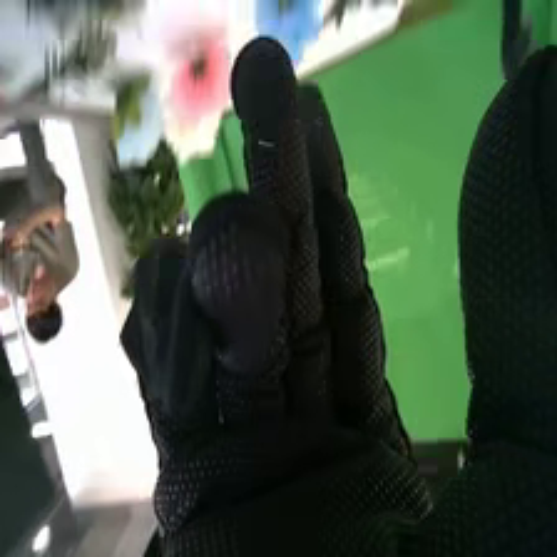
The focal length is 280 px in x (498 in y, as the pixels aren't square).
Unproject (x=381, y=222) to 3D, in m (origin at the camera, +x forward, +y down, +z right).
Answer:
(1.282, -0.138, 0.459)

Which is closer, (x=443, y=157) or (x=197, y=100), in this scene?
(x=197, y=100)

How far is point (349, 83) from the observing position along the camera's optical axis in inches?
47.75

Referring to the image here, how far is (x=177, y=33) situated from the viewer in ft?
0.63

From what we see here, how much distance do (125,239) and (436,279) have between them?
8.999 feet

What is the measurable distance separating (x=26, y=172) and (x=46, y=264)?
0.35 meters

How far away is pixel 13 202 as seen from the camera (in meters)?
1.79

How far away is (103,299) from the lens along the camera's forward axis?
2652 millimetres

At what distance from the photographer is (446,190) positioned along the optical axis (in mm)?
1224

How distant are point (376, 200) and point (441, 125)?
1.020 ft

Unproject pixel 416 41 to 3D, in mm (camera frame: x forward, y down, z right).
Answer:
(1149, -546, 558)

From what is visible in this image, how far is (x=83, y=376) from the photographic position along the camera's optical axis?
2.77 meters

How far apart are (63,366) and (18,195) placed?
135.1 cm

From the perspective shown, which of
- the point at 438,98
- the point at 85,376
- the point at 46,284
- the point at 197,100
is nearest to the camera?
the point at 197,100

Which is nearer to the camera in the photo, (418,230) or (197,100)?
(197,100)

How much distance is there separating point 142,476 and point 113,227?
145.3 cm

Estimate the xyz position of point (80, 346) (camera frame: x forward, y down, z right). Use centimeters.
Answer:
(272.8, 38.9, -196.2)

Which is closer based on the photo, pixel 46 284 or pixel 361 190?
pixel 361 190

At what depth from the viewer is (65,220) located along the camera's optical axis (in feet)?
6.68

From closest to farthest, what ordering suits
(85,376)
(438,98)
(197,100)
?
(197,100) < (438,98) < (85,376)

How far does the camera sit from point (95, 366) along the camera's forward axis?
274.9 cm

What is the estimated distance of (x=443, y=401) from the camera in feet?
4.36

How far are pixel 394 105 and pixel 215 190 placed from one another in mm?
876
